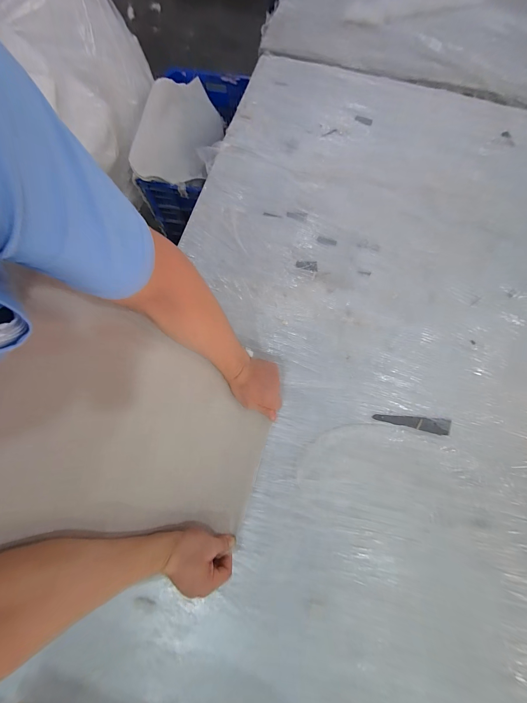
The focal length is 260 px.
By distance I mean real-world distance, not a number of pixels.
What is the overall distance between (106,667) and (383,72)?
1.536 metres

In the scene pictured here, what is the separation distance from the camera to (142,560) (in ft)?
1.188

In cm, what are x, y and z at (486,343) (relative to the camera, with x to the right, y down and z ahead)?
(49.9, -1.7, 58.2)

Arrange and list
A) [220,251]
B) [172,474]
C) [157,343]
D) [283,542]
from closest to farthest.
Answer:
[157,343]
[172,474]
[283,542]
[220,251]

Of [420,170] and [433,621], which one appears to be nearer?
[433,621]

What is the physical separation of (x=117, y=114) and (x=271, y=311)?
1112 mm

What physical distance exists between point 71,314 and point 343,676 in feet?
2.310

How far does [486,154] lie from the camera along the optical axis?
0.679 meters

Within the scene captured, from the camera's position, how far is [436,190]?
649 mm

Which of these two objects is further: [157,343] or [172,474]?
[172,474]

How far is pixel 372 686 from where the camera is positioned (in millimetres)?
432

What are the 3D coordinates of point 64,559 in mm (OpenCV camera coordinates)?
(-228, 238, 298)

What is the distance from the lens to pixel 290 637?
17.97 inches

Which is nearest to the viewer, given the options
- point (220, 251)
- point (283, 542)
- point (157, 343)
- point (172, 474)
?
point (157, 343)

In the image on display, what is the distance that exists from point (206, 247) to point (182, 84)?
1.046 m

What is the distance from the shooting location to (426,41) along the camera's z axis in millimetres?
780

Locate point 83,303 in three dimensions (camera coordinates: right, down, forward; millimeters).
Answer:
(-221, -59, 319)

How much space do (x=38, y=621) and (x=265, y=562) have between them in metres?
0.337

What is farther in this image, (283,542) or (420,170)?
(420,170)

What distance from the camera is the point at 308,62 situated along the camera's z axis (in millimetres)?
788

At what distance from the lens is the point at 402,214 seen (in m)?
0.643

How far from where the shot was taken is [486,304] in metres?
0.602

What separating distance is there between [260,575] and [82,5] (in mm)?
1877
